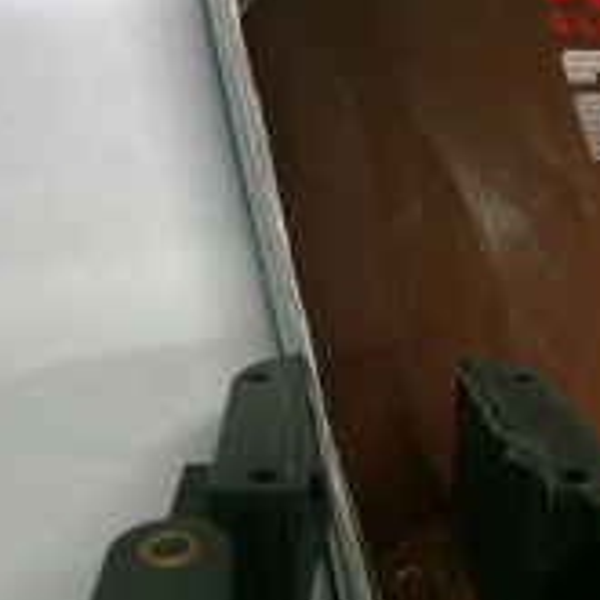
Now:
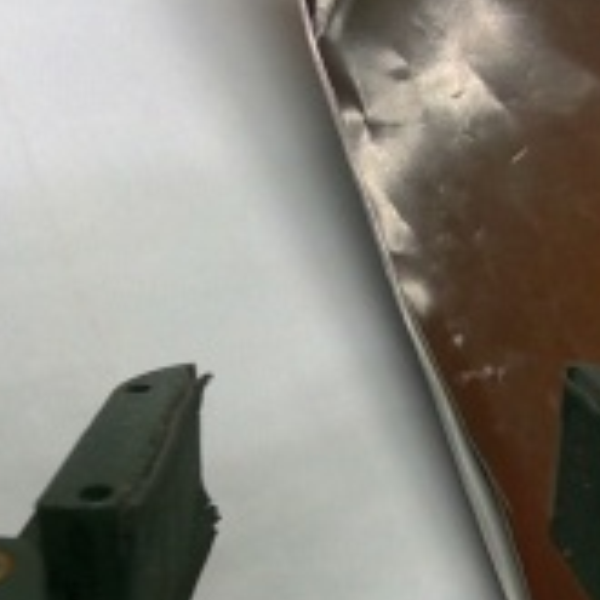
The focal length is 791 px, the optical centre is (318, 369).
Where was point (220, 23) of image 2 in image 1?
out of view
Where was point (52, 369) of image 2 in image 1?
[72, 118]
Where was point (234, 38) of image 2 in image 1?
out of view
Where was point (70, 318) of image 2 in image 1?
[99, 57]
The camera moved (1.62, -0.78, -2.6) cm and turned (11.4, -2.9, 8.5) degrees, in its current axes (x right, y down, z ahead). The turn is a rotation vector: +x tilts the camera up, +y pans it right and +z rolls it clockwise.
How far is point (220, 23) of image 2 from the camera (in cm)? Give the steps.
Match in image 1: out of view, so can't triangulate
Depth by eye ≈ 20.3 cm
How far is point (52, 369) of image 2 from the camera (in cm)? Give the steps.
Match in image 1: (72, 118)
Lens distortion: small
Without the rotation = (72, 118) rotated by (-11.4, 2.9, -8.5) degrees = (102, 318)
Disparity in y = 318 − 369 = -51 px
Pixels from centre = 318 − 369 = -51 px
Depth = (focal length × move down − pixels from centre × move ahead) ÷ disparity = (791 × (-0.78) − (-51) × (-2.6)) ÷ (-51) = (-616.98 − 132.6) ÷ (-51) = -749.58 ÷ (-51) = 14.7 cm
